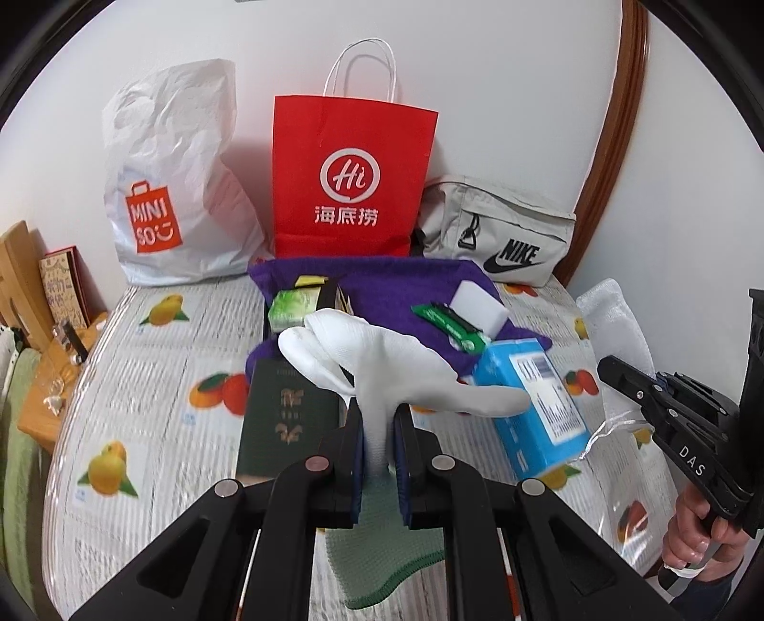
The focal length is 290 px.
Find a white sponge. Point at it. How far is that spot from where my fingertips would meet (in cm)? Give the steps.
Where the fingertips would meet: at (376, 408), depth: about 13.1 cm
White sponge: at (480, 305), depth: about 38.9 cm
Ahead = object depth - fingertip depth = 38.9 - 13.1 = 25.8 cm
Right of the fingertips: about 14.3 cm
Down from the fingertips: about -7.1 cm
Total distance = sqrt(ahead^2 + right^2 + down^2) = sqrt(25.8^2 + 14.3^2 + (-7.1)^2) = 30.3 cm
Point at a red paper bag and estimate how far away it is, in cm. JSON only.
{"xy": [351, 181], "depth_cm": 38.4}
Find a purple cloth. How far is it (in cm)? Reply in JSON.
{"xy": [396, 286], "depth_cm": 45.9}
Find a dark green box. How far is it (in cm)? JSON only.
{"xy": [286, 415], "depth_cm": 21.7}
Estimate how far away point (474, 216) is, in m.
0.457
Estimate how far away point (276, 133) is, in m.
0.316
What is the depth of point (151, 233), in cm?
28.8
